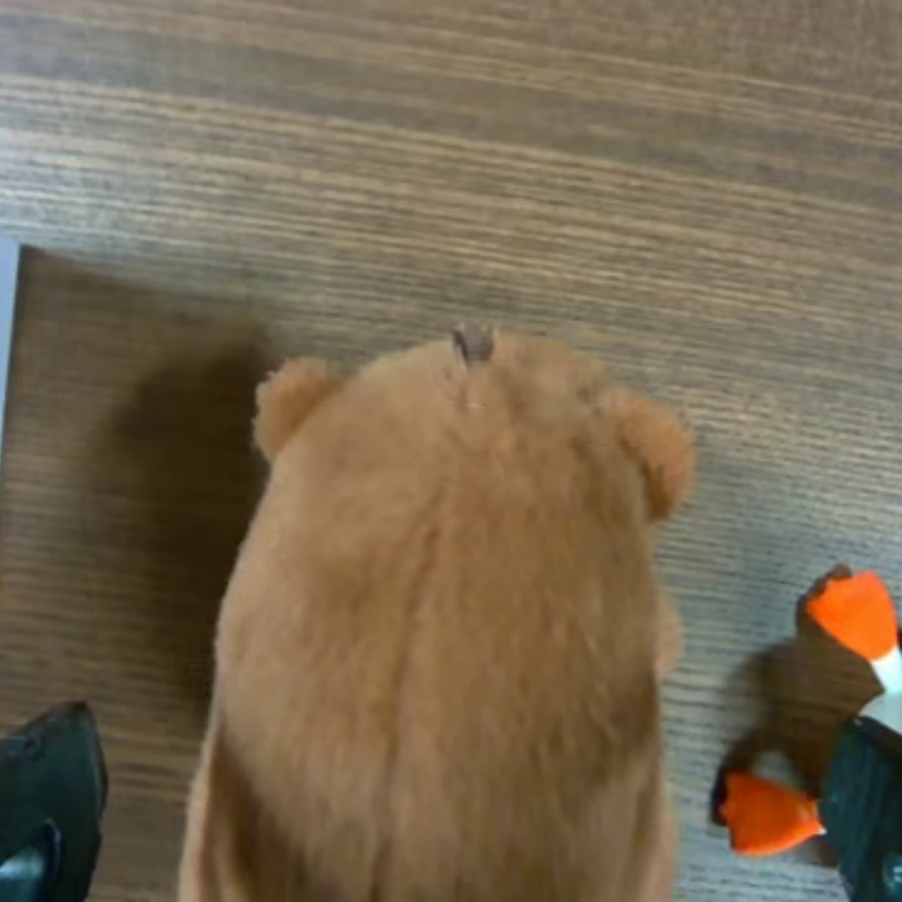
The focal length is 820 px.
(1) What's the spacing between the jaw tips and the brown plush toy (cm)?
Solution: The Euclidean distance from the gripper fingertips to the brown plush toy is 0.9 centimeters.
